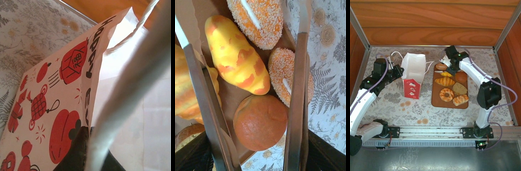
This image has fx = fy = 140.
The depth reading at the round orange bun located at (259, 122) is 7.8 inches.
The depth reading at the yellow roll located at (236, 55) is 6.8 inches.
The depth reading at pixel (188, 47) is 3.6 inches.
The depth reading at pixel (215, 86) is 6.9 inches.
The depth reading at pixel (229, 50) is 6.7 inches.
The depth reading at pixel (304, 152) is 3.1 inches.
